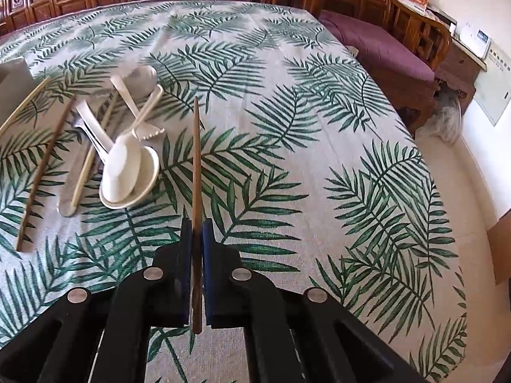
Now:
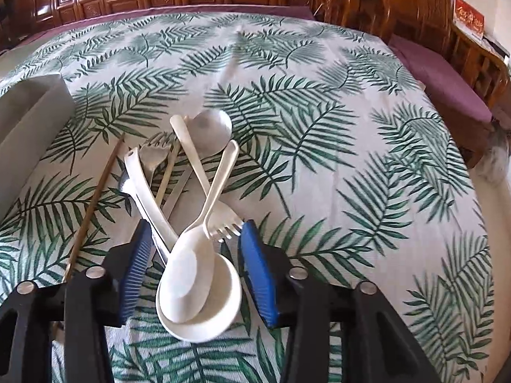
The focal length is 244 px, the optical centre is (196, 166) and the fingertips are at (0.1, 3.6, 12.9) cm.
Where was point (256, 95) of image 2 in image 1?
[180, 57]
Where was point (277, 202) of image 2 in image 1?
[193, 120]
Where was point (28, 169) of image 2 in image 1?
out of view
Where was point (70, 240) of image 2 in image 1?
[35, 171]
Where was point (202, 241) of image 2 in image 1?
[130, 138]
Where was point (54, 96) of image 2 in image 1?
[18, 74]
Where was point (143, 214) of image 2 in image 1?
[90, 136]
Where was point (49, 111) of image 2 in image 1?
[14, 86]
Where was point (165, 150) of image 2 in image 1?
[106, 96]
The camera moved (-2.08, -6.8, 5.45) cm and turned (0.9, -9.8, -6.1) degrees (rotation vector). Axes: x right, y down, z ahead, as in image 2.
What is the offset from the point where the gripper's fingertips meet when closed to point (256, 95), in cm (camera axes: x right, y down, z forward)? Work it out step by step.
Same point in image 1: (180, 57)
Lens distortion: too large to triangulate
Depth ≈ 26.9 cm
Right of the camera ≈ 7.0 cm
Down from the camera ≈ -8.3 cm
From the fingertips = (right, down, depth) - fingertips = (7.0, -8.3, 26.9) - (0.1, 3.6, 12.9) = (6.9, -11.9, 14.0) cm
If I closed now, would that point be between the fingertips? no
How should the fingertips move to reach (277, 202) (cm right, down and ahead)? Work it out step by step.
Same point in image 1: (193, 120)
Lens distortion: small
Corrected for the turn = (193, 120) rotated by (-0.9, 9.8, 6.1) degrees = (240, 126)
Disparity in y = 126 - 202 = -76 px
Pixels from centre = 126 - 166 = -40 px
Depth = (focal length * move down - pixels from centre * move ahead) / disparity = (244 * (-6.8) - (-40) * 5.45) / (-76) = (-1659.2 - (-218)) / (-76) = -1441.2 / (-76) = 19.0 cm
Right of the camera ≈ 6.6 cm
Down from the camera ≈ 2.9 cm
From the fingertips = (right, down, depth) - fingertips = (6.6, 2.9, 19.0) - (0.1, 3.6, 12.9) = (6.5, -0.7, 6.1) cm
If I closed now, would that point be between the fingertips? no
